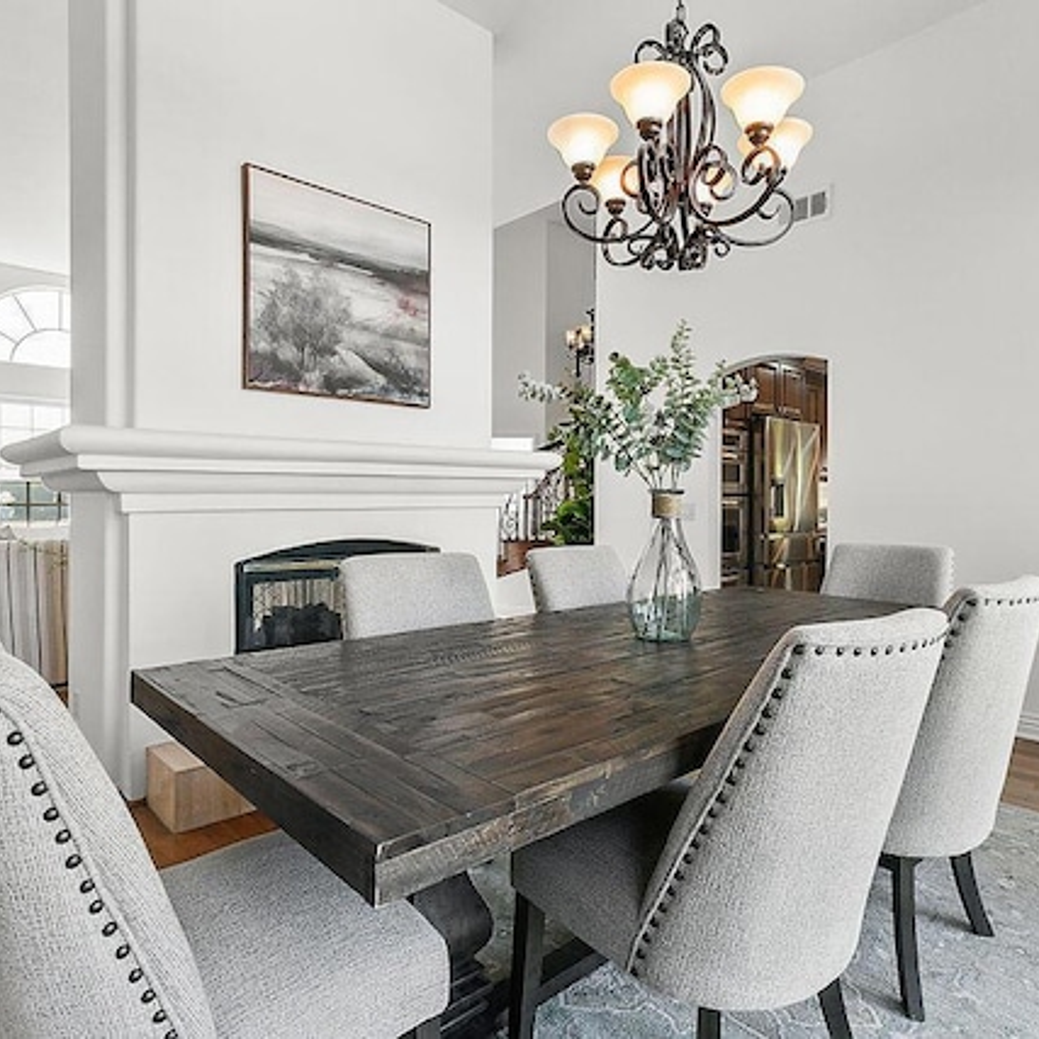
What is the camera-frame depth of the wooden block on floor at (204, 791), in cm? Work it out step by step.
Edges: (145, 748), (229, 820)
Real size parallel to the image plane ~ 35.9 cm
Size in pixels = sqrt((229 - 145)**2 + (820 - 748)**2) = 111 px
Focal length ~ 760 px
Distance = focal length * real size / size in pixels = 760 * 35.9 / 111 = 245.8 cm
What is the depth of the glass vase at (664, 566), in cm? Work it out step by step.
Edges: (665, 489), (664, 643)
Real size parallel to the image plane ~ 39.1 cm
Size in pixels = sqrt((665 - 664)**2 + (643 - 489)**2) = 154 px
Distance = focal length * real size / size in pixels = 760 * 39.1 / 154 = 193.0 cm
